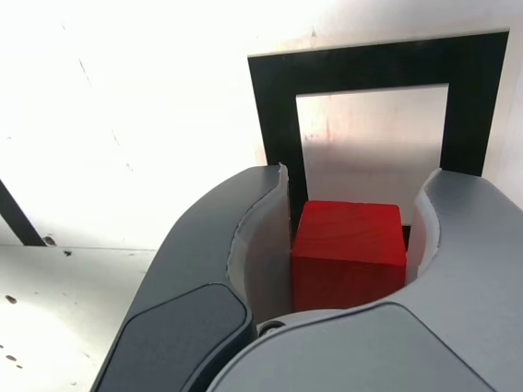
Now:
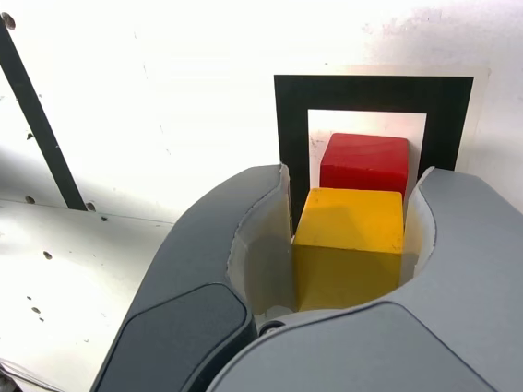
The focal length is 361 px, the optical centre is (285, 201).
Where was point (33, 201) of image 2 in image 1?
out of view
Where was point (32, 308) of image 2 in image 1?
[7, 356]
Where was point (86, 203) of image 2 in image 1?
[43, 237]
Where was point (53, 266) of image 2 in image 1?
[19, 309]
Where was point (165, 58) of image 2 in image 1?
[106, 51]
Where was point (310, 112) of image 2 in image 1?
[299, 99]
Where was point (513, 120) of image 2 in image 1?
out of view
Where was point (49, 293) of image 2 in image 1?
[21, 339]
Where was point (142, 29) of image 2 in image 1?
[70, 16]
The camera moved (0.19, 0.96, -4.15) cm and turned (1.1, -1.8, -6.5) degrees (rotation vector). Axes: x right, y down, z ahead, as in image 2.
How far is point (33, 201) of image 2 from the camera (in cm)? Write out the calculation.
In image 1: out of view, so can't triangulate
Depth by eye: about 30.6 cm
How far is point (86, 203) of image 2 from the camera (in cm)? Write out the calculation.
In image 1: (43, 237)
Lens distortion: small
Corrected for the turn = (43, 237) rotated by (-1.1, 1.8, 6.5) degrees = (56, 217)
Disparity in x = 56 - 86 = -30 px
Pixels from centre = 56 - 285 = -229 px
Depth = (focal length * move right - pixels from centre * move ahead) / disparity = (361 * 0.19 - (-229) * (-4.15)) / (-30) = (68.59 - 950.35) / (-30) = -881.76 / (-30) = 29.4 cm
